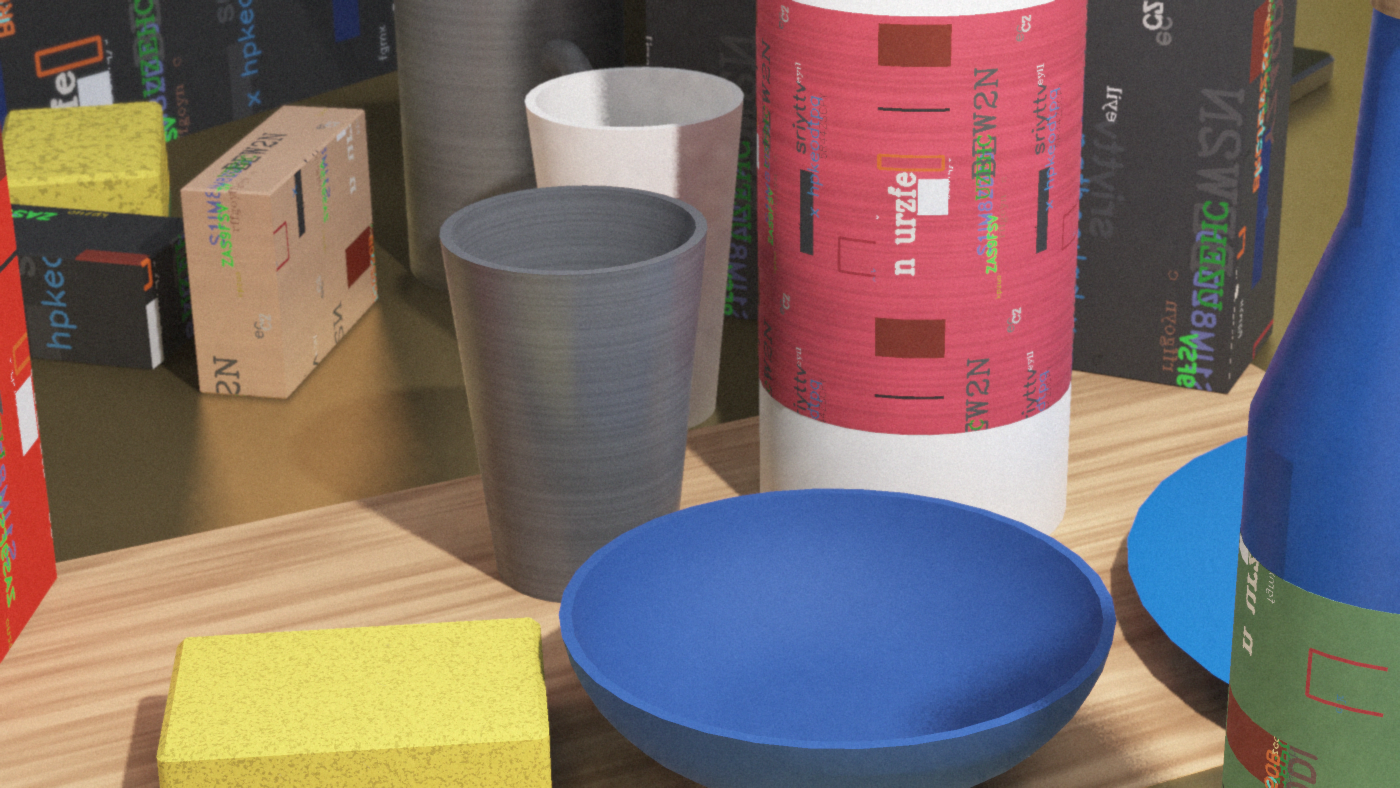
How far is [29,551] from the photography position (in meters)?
0.70

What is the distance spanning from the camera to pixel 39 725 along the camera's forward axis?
0.65 m

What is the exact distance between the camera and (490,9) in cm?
87.8

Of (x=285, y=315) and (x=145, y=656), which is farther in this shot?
(x=285, y=315)

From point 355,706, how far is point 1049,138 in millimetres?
234

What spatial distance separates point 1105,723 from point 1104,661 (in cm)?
4.5

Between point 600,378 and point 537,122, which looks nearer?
point 600,378

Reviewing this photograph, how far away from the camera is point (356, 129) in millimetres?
886

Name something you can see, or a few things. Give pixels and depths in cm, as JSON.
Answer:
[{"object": "box", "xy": [280, 250], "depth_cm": 82.4}, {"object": "bowl", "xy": [837, 639], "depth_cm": 67.3}]

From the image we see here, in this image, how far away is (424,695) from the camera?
2.011ft

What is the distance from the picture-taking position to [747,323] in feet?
2.93

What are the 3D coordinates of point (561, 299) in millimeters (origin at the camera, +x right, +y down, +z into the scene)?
(-35, -24, 662)

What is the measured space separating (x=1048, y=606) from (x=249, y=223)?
11.80 inches

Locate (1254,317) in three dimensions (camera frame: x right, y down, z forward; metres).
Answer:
(0.178, -0.025, 0.847)

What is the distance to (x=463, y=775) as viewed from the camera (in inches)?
23.61

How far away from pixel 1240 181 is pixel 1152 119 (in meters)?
0.03

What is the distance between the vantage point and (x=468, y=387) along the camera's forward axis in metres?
0.70

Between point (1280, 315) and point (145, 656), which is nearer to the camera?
point (145, 656)
